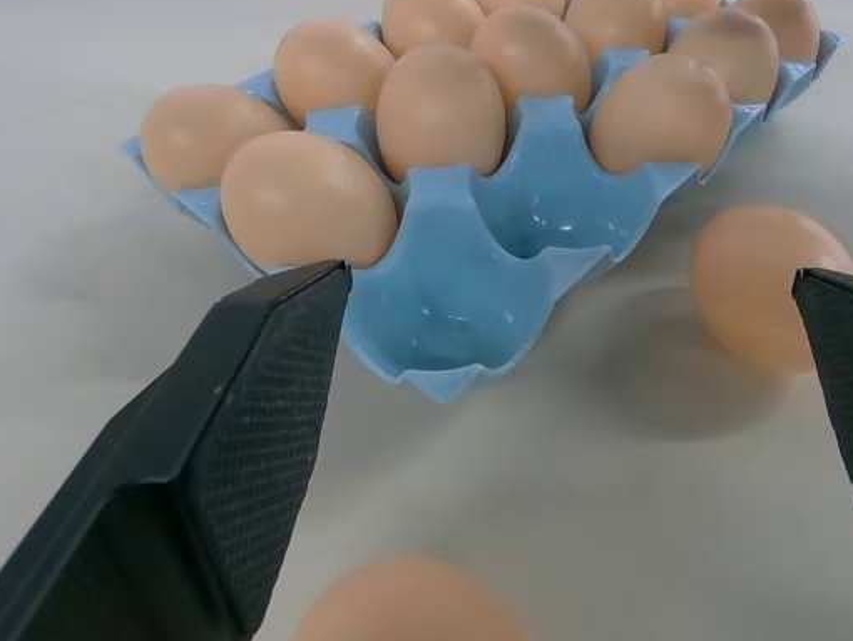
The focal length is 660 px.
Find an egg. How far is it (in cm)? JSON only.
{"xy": [750, 251], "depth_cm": 15.6}
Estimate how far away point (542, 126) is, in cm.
18.7
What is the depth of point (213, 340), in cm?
7.0
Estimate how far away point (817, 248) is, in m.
0.15
